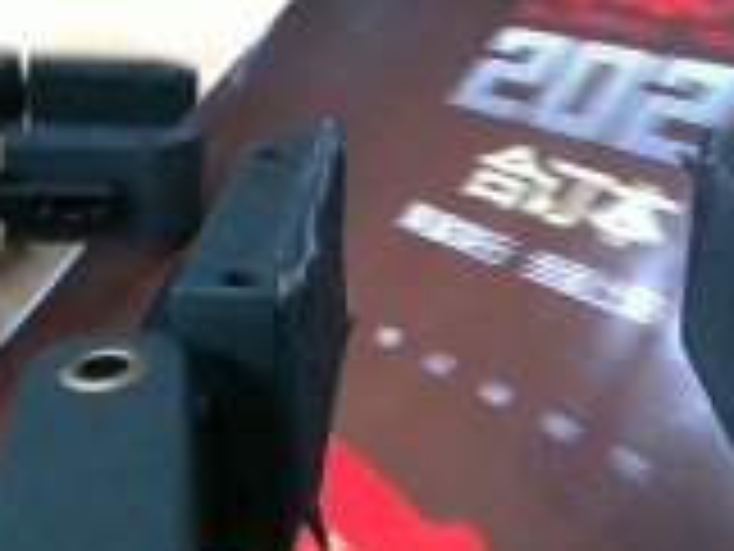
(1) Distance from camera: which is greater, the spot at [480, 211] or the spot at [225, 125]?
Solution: the spot at [225, 125]
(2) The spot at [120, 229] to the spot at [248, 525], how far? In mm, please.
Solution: 145 millimeters
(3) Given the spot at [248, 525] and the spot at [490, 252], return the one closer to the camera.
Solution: the spot at [248, 525]
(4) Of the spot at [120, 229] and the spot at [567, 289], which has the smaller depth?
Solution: the spot at [567, 289]
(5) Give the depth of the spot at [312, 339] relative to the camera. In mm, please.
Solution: 84 millimeters
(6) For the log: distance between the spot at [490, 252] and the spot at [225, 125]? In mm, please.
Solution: 92 millimeters
